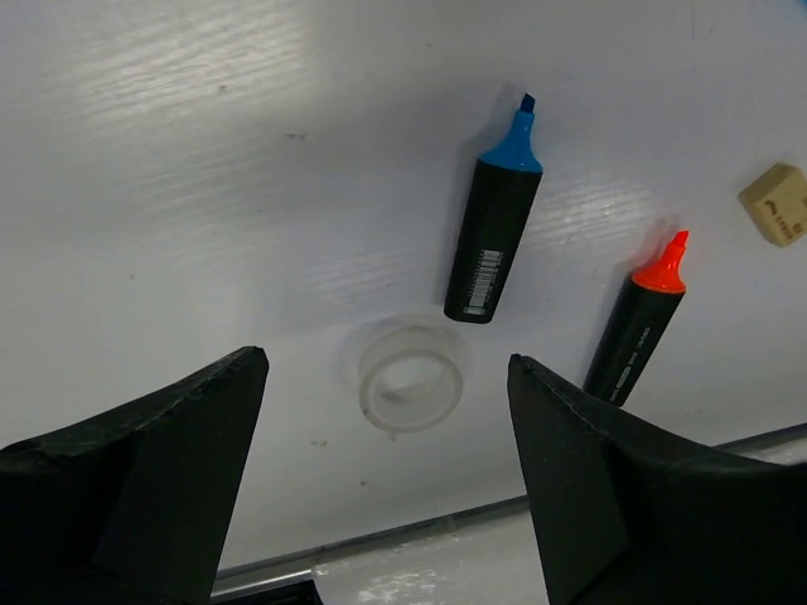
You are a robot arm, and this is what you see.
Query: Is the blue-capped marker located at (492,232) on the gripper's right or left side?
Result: Right.
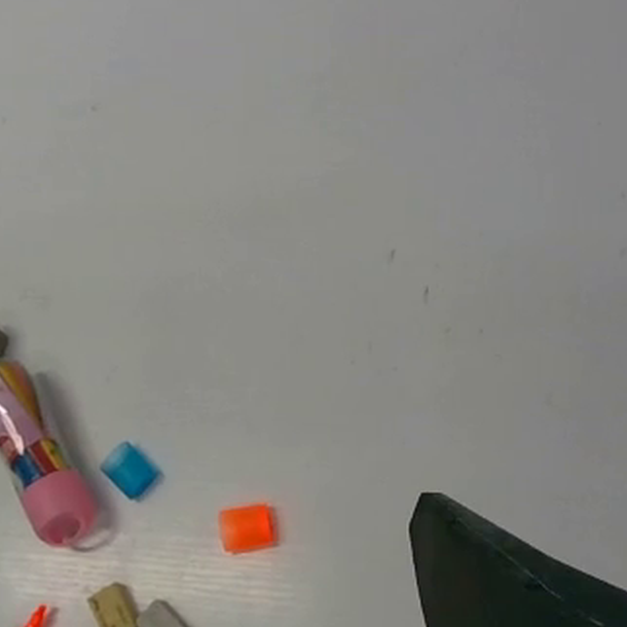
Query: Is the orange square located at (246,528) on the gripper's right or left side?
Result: Right.
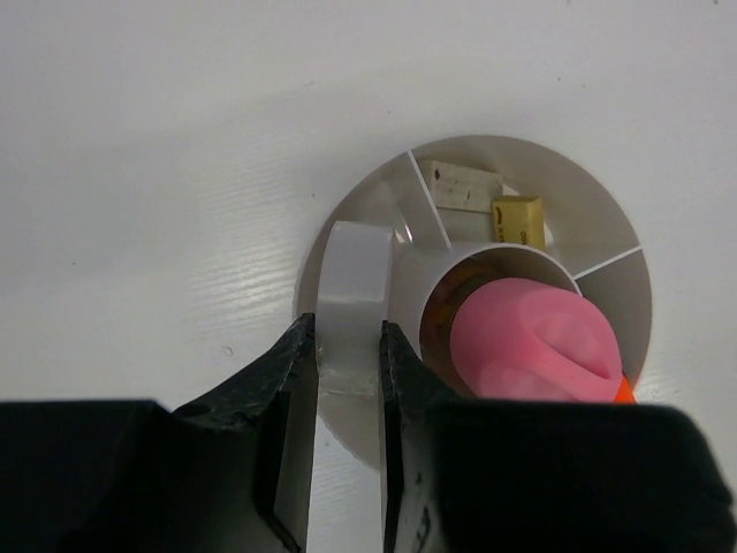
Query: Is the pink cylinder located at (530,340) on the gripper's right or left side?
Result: Right.
